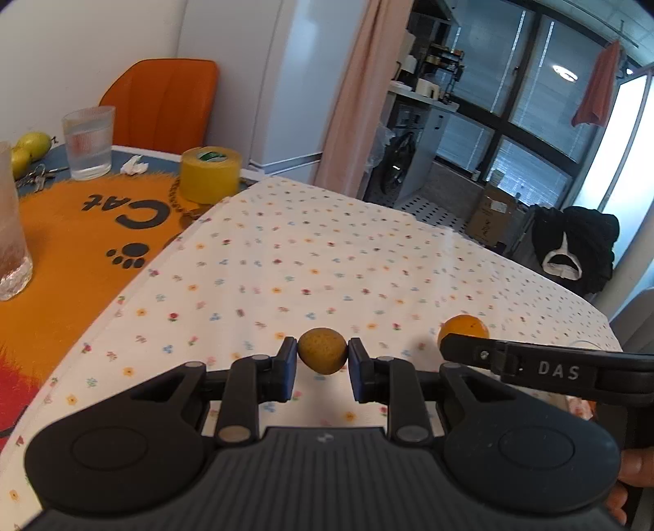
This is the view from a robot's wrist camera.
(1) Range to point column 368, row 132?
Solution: 43.4 inches.
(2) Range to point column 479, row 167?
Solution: 92.7 inches.
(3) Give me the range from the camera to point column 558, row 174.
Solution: 76.8 inches.
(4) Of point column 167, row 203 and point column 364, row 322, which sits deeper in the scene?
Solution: Point column 167, row 203.
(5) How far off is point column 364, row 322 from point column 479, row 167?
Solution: 105.8 inches.
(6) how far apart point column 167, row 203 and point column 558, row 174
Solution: 112.5 inches.
